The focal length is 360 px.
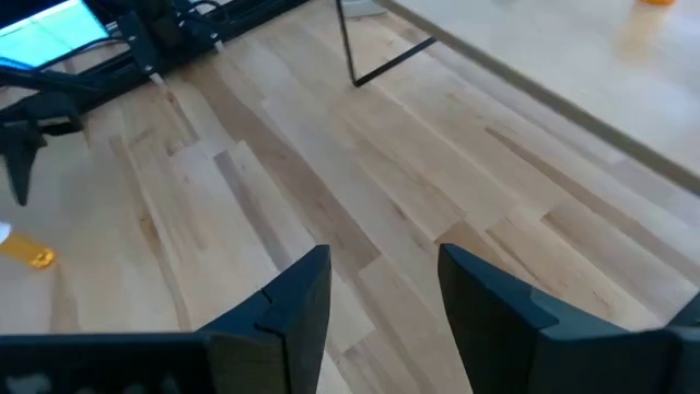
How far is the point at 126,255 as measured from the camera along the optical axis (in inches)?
14.54

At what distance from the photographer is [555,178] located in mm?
350

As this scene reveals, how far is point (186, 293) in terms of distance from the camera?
336 millimetres

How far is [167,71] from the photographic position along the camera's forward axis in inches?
21.41

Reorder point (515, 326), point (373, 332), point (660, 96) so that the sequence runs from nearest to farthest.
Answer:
1. point (515, 326)
2. point (660, 96)
3. point (373, 332)

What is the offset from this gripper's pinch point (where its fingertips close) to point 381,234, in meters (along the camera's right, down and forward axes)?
(0.013, 0.018, 0.233)

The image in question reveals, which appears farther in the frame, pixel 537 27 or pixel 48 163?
pixel 48 163

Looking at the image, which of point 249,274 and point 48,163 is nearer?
point 249,274

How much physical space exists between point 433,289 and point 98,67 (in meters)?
0.595

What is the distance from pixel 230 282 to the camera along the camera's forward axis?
0.336 m

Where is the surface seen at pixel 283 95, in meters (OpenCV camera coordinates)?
(-0.098, -0.136, 0.475)

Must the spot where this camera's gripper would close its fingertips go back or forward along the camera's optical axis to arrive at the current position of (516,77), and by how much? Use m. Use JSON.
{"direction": "forward", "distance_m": 0.121}

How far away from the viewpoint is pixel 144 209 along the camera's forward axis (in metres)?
0.401

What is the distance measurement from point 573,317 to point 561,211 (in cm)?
30.8

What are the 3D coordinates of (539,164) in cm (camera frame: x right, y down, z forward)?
(18.7, -3.3, 36.1)

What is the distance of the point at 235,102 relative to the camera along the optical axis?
482mm

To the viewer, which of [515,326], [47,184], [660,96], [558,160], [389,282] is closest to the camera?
[515,326]

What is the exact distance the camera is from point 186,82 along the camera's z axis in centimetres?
52.4

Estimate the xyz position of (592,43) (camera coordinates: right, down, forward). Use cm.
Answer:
(15.9, -10.4, 23.7)

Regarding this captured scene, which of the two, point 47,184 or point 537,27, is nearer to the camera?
point 537,27

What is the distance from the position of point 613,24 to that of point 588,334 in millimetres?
276

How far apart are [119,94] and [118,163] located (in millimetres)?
148

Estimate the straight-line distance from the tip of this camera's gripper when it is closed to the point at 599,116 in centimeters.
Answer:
16.9

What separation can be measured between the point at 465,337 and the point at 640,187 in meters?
0.347

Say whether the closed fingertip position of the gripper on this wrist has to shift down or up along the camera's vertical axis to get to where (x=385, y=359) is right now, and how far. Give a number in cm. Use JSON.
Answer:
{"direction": "down", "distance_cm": 11.1}

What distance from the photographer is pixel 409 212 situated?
0.351 m

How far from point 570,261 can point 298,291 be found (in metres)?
0.305
